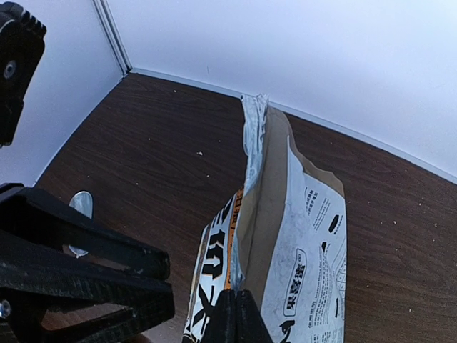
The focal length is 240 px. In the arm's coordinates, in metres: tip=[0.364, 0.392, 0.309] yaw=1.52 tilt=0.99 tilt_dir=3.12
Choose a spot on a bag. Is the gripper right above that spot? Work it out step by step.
Bag: at (273, 243)
Where the gripper would land: (245, 306)
Gap right in the picture ≈ 0.019 m
Gap up in the picture ≈ 0.031 m
Picture right, in the arm's axes = (cos(yaw), sin(yaw)) = (cos(1.52), sin(1.52)) = (0.051, 0.999)
Picture up, in the arm's axes = (-sin(yaw), cos(yaw)) = (-0.999, 0.051)
Move = gap right × picture right + gap up × picture up = 0.019 × (0.051, 0.999) + 0.031 × (-0.999, 0.051) = (-0.030, 0.021) m
Target = tip + move = (0.364, 0.392) + (-0.030, 0.021) = (0.334, 0.413) m
Distance to move = √((-0.030)² + 0.021²) = 0.037 m
Lined up (within 0.02 m)? 0.037 ≥ 0.02, so no
